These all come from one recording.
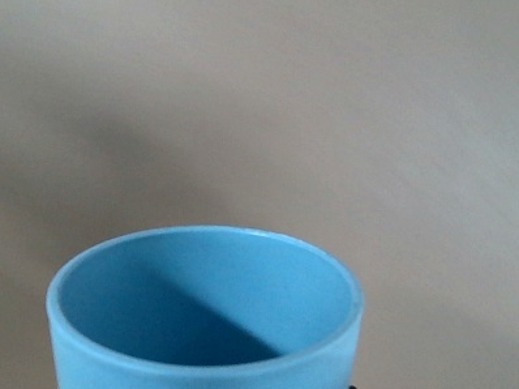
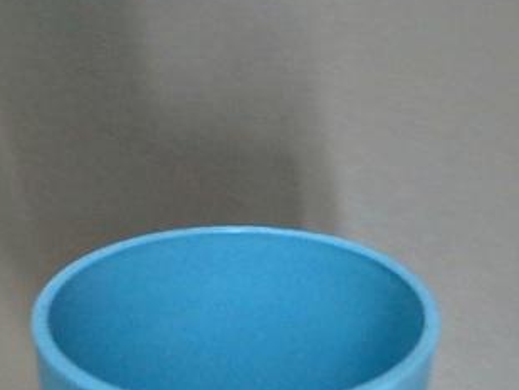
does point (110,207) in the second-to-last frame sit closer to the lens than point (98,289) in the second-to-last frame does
no

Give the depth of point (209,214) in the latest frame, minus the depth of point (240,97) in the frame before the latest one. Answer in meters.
-0.135

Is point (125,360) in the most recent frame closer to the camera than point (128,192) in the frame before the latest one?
yes

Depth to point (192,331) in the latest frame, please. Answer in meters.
0.164

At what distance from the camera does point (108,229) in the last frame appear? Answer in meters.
0.198

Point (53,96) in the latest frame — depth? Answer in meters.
0.193

